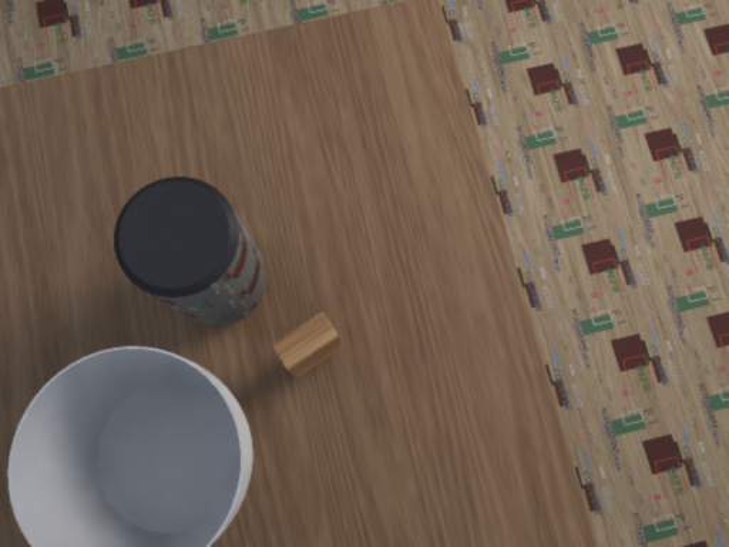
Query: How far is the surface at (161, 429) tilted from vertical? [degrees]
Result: about 90°
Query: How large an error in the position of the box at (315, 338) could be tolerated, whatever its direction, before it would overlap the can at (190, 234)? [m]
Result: about 0.036m
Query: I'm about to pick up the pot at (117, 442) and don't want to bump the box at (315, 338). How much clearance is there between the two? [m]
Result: about 0.034m
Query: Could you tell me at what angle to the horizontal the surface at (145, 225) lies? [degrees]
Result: about 0°
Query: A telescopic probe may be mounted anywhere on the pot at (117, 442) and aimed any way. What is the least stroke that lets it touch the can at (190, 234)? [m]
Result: about 0.026m
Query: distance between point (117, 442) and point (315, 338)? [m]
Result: about 0.159m
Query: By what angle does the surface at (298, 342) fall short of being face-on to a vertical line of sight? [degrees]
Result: about 0°
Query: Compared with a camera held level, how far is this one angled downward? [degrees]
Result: about 78°
